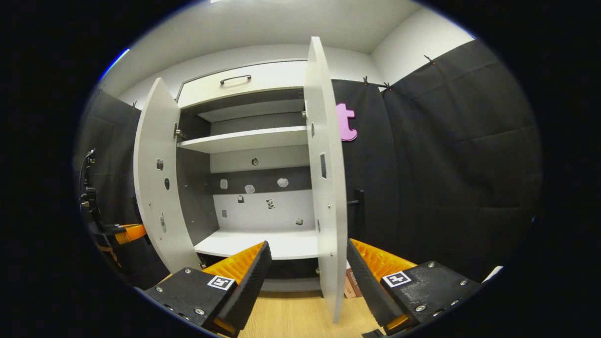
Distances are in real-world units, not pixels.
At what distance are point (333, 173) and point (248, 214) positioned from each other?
0.71 meters

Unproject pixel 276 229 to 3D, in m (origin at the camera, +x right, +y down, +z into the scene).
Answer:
(-0.128, 0.357, 0.759)

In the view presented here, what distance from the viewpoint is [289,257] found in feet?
1.52

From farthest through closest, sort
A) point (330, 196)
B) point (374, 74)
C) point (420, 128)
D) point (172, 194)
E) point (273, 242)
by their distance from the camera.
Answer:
point (374, 74)
point (420, 128)
point (273, 242)
point (172, 194)
point (330, 196)

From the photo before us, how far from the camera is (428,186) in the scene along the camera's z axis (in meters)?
0.78

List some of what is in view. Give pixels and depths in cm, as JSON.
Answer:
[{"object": "handle", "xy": [235, 79], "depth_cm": 43.6}, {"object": "shoe cabinet", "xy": [250, 139], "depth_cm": 56.3}]

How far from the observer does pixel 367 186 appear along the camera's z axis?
101.7cm

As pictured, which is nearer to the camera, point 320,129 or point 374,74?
point 320,129

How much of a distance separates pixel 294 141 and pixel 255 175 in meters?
0.28

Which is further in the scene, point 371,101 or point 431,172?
point 371,101

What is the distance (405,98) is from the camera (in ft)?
2.92

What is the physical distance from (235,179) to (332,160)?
694mm

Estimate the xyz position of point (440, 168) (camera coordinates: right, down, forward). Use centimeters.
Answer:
(85.8, -0.6, 68.9)

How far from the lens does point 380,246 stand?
3.261 ft

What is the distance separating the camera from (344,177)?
7.40 inches

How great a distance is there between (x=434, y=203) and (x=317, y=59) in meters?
1.07

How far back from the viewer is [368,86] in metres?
1.07

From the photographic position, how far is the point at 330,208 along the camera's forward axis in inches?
8.63
